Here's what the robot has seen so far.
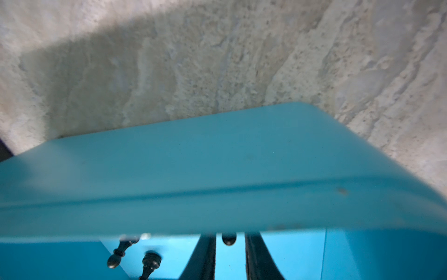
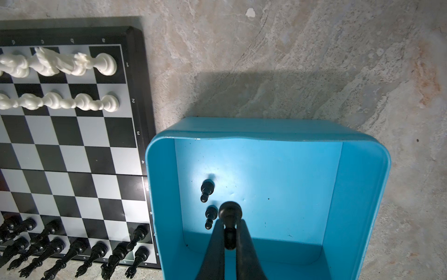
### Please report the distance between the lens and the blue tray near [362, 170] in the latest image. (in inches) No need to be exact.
5 inches, roughly.

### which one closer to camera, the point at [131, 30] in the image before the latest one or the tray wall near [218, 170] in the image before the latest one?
The tray wall near [218, 170] in the image before the latest one is in front.

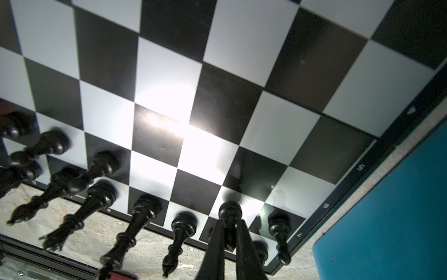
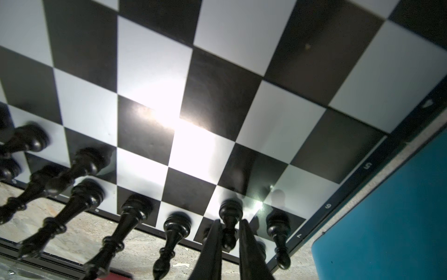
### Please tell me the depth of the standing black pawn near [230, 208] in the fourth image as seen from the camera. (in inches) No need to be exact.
Roughly 4 inches.

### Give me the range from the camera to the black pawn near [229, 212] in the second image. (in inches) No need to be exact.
Close to 4 inches.

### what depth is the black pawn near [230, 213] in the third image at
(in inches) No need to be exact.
The camera is 4 inches from the black pawn near [230, 213] in the third image.

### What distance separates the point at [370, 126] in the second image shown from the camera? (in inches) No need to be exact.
Somewhere near 6 inches.

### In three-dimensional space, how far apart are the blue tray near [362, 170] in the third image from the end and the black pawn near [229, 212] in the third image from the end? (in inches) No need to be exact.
Roughly 5 inches.

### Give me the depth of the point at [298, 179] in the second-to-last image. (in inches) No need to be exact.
Looks like 4 inches.

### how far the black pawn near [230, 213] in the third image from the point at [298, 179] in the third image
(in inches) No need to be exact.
Roughly 2 inches.

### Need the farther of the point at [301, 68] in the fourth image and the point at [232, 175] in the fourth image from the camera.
The point at [232, 175] in the fourth image, by depth.

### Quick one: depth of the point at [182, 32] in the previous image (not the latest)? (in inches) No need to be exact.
About 3 inches.

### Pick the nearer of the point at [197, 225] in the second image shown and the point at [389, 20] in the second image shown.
The point at [389, 20] in the second image shown is the nearer one.

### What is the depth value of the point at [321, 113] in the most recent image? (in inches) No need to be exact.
Approximately 3 inches.

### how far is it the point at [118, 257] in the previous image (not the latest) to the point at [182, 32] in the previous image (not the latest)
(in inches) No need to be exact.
Around 5 inches, point to point.

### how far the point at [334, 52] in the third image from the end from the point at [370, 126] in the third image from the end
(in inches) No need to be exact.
Looks like 3 inches.

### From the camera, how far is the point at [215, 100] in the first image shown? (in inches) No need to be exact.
3 inches.

